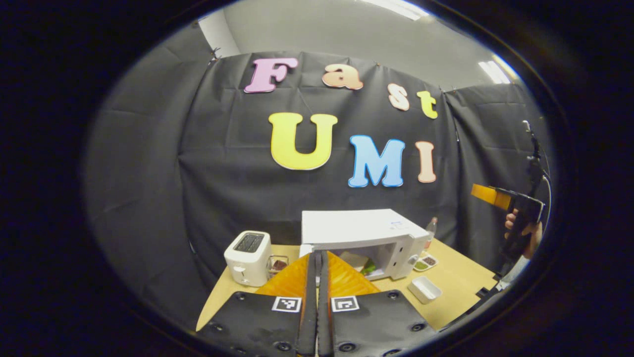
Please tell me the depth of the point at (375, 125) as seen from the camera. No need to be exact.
Estimated at 84 cm.
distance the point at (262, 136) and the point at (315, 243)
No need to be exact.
roughly 62 cm
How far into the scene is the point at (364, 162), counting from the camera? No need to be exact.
Close to 83 cm.
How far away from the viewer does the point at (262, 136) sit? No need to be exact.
Around 73 cm.
